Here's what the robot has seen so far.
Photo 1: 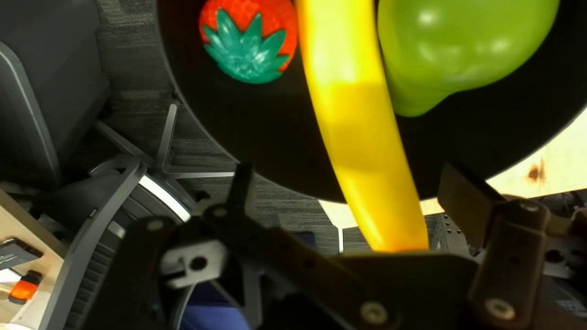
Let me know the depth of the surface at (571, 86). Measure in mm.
132 mm
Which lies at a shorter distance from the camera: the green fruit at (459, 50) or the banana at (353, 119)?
the green fruit
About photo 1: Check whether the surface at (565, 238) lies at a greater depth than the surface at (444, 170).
no
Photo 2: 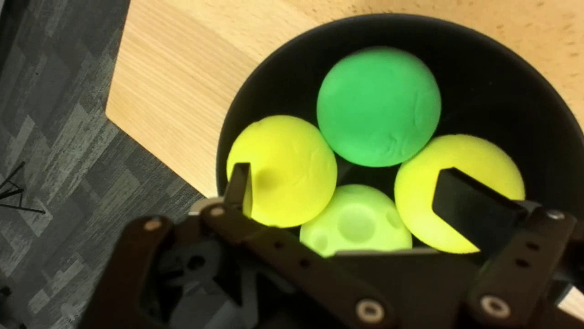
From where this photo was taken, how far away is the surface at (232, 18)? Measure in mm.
224 mm
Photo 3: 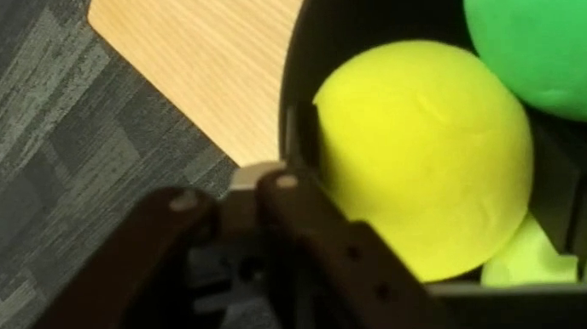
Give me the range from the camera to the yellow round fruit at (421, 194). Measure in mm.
147 mm
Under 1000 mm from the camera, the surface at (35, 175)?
no
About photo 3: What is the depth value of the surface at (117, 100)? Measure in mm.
1654 mm
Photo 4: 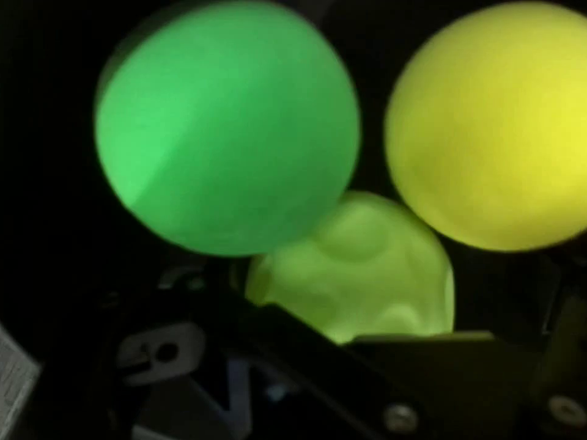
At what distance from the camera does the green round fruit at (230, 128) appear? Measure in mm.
100 mm
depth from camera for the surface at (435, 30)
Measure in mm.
131 mm
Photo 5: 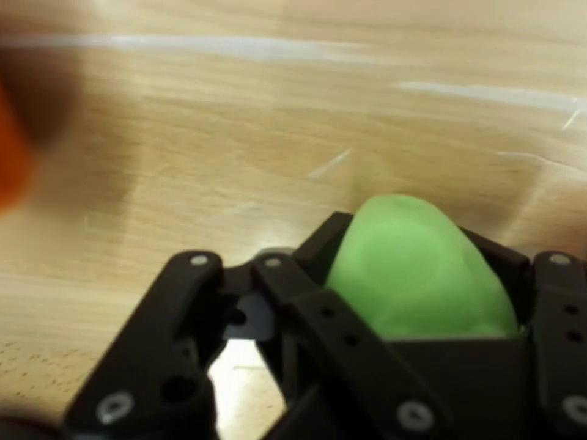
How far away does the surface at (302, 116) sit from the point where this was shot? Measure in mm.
151 mm
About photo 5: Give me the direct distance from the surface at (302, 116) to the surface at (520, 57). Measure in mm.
70 mm
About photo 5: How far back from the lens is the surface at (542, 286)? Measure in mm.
103 mm
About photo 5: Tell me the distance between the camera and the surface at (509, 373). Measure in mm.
85 mm
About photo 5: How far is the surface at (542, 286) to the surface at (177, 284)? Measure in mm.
89 mm
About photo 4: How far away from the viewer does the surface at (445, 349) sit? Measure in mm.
93 mm
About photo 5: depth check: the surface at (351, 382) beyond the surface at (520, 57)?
no
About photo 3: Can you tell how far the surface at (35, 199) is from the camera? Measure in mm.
2033 mm
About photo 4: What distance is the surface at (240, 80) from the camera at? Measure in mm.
97 mm
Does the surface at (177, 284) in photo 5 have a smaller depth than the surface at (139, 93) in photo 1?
yes
